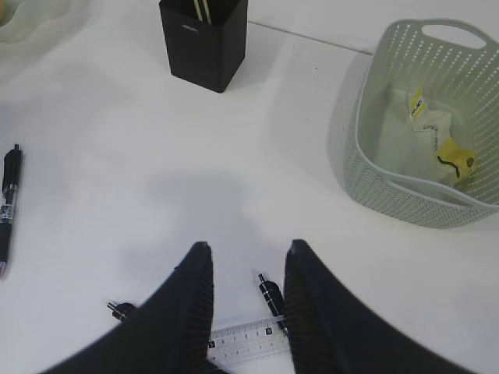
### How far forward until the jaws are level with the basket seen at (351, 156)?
roughly 23 cm

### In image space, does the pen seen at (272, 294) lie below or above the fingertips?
below

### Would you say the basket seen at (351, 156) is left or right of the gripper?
right

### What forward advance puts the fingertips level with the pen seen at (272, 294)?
roughly 17 cm

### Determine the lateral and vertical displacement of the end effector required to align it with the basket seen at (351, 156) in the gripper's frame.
10 cm right; 6 cm down

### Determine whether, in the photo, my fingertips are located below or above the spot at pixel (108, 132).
below

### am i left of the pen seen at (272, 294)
yes

